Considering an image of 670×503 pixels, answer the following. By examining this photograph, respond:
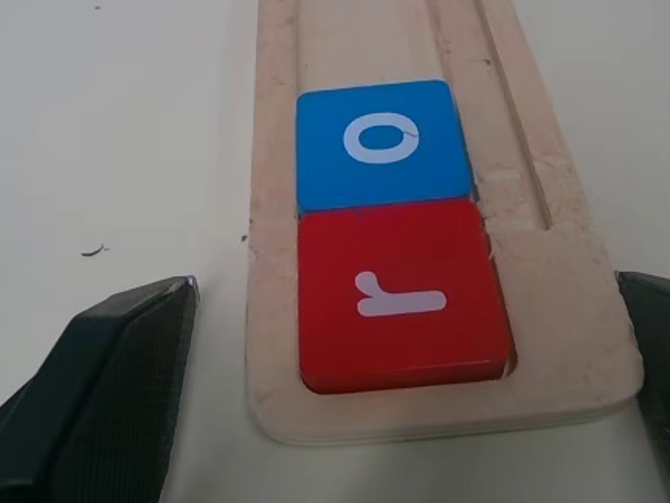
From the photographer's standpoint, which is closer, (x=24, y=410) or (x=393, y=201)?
(x=24, y=410)

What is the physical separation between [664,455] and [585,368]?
0.018 meters

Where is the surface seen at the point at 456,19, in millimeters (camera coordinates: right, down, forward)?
(28, -53, 136)

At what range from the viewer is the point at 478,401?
8.6 centimetres

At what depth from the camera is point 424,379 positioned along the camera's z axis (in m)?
0.086

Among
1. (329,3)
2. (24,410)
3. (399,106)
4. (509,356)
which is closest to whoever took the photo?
(24,410)

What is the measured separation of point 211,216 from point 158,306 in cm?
3.9

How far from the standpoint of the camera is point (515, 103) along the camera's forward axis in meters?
0.118

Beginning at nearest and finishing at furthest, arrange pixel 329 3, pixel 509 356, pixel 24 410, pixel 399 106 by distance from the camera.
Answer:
pixel 24 410, pixel 509 356, pixel 399 106, pixel 329 3

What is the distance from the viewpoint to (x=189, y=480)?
0.094 m

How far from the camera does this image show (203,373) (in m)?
0.104

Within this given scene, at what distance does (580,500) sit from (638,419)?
0.051 feet

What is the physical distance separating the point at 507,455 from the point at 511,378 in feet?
0.041

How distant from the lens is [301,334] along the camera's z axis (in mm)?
89

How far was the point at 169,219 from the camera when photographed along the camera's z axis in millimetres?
123

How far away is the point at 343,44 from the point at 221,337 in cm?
7.3

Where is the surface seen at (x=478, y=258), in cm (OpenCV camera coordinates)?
(2.2, 0.1, 9.3)

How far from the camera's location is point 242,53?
14.8 centimetres

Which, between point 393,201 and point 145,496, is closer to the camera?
point 145,496

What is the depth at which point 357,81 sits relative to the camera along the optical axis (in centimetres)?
13.1

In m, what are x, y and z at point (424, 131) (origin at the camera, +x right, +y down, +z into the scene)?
(0.016, -0.022, 0.110)

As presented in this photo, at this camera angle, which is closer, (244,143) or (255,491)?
(255,491)

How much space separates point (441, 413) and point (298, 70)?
8.2 cm
